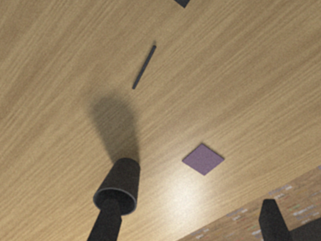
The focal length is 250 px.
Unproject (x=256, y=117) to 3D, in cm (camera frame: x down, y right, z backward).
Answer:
(-0.5, 16.4, -40.9)

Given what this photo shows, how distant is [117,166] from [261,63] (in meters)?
0.309

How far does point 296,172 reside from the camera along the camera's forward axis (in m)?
0.464

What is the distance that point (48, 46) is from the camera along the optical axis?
395 millimetres

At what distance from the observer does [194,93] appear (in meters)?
0.402

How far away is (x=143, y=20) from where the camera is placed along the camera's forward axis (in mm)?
350

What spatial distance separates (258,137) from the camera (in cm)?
43.1

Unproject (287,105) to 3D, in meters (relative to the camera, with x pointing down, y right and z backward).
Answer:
(-0.024, 0.208, -0.388)

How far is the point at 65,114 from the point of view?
46.3 centimetres

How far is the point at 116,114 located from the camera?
448 millimetres

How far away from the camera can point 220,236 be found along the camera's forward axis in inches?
75.65

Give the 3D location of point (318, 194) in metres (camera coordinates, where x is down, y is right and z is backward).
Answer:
(0.495, 1.041, -1.539)

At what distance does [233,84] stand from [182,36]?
0.108 m

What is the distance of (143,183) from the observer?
0.537 meters

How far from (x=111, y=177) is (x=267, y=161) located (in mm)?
287
